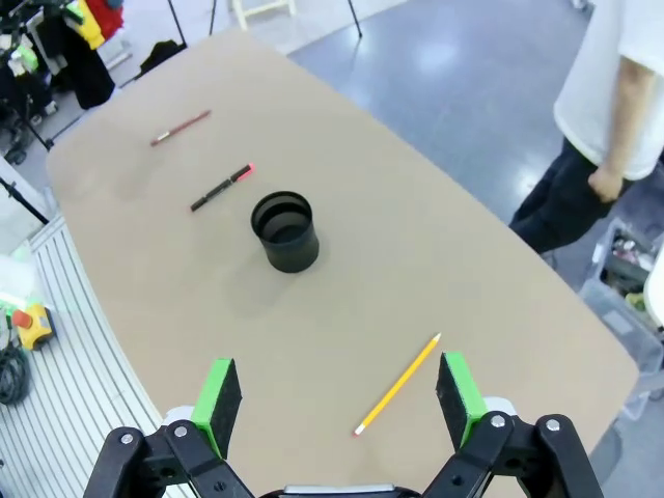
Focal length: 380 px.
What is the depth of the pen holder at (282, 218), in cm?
55.8
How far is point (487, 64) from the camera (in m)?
2.126
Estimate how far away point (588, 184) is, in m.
0.807
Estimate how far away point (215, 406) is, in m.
0.109
